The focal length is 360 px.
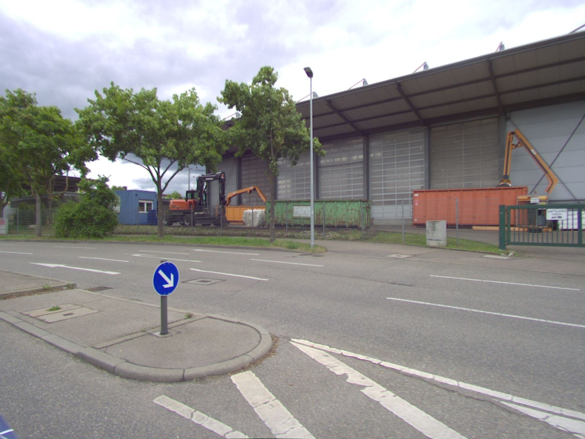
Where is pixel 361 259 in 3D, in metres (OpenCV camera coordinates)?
(2.54, 1.44, 13.75)

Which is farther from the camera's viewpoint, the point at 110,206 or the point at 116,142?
the point at 110,206

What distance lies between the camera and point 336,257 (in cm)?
1446

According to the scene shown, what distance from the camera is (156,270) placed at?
10652 millimetres

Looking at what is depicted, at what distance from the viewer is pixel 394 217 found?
30849 mm

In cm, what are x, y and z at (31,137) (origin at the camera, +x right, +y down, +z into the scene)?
(-1724, -527, 2285)

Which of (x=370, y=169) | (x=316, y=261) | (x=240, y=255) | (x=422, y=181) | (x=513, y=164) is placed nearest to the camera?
(x=316, y=261)

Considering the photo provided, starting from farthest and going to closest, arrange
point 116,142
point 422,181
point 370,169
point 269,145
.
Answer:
point 370,169, point 422,181, point 116,142, point 269,145

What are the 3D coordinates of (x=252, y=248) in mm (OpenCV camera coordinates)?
(-1950, 1402, 17733)

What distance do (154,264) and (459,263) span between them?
10.0 m

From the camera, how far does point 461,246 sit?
1645 centimetres

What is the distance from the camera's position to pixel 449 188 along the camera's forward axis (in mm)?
28520

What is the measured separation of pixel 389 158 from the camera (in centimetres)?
3109

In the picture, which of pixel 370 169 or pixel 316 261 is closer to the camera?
pixel 316 261

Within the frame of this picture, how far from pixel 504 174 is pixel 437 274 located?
17982 millimetres

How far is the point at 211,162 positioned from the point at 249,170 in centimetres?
1964

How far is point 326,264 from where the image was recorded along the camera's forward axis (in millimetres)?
12190

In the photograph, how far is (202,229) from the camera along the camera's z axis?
2697cm

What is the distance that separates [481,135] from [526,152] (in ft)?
10.0

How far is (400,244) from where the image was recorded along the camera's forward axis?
18131 millimetres

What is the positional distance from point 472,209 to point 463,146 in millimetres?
5936

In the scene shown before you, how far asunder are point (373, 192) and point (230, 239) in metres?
15.8
